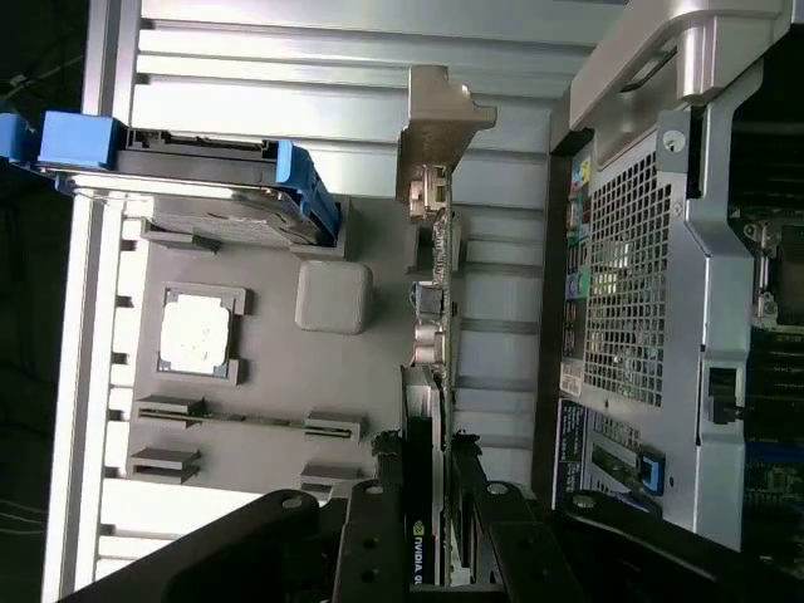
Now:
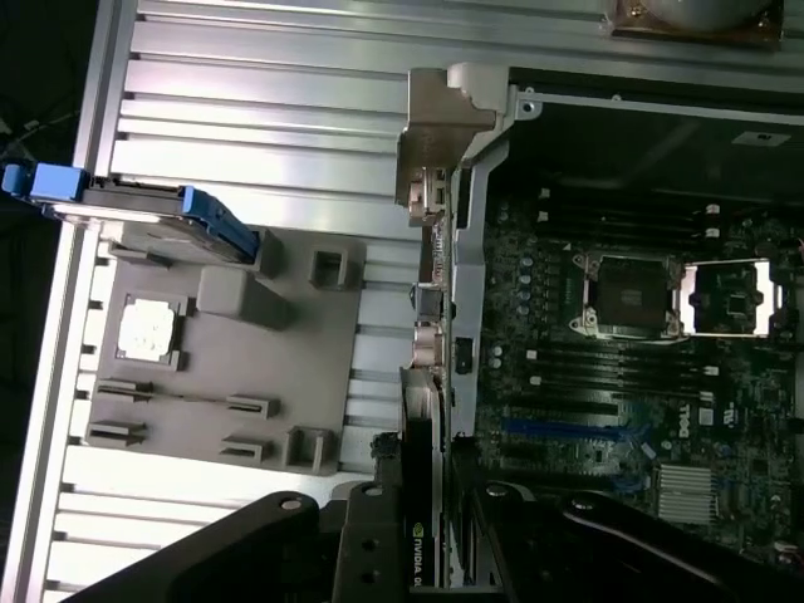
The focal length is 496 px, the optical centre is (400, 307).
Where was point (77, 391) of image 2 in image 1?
[109, 411]
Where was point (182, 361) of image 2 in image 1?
[242, 372]
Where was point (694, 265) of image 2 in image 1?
out of view
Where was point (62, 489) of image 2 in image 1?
[100, 531]
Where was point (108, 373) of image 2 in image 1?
[148, 390]
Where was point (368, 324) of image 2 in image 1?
[479, 318]
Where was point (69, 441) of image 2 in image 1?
[105, 473]
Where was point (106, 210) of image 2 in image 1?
[152, 181]
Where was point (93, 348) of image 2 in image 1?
[126, 357]
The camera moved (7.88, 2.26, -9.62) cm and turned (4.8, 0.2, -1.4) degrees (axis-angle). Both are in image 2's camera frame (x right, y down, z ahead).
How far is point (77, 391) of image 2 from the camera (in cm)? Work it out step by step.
In image 1: (109, 411)
Lens distortion: small
With the camera's turn undone = (109, 411) rotated by (-4.8, -0.2, 1.4) degrees = (98, 448)
Parallax in y = 448 - 391 = 57 px
Pixels from centre = 448 - 307 = 141 px
Depth = (focal length * move down - pixels from centre * move ahead) / parallax = (496 * 2.26 - 141 * (-9.62)) / 57 = (1120.96 - (-1356.42)) / 57 = 2477.38 / 57 = 43.5 cm
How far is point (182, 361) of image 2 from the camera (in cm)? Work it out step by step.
In image 1: (242, 372)
Lens distortion: small
With the camera's turn undone = (242, 372) rotated by (-4.8, -0.2, 1.4) degrees = (236, 411)
Parallax in x = 236 - 182 = 54 px
Pixels from centre = 236 - 400 = -164 px
Depth = (focal length * move right - pixels from centre * move ahead) / parallax = (496 * 7.88 - (-164) * (-9.62)) / 54 = (3908.48 - 1577.68) / 54 = 2330.8 / 54 = 43.2 cm
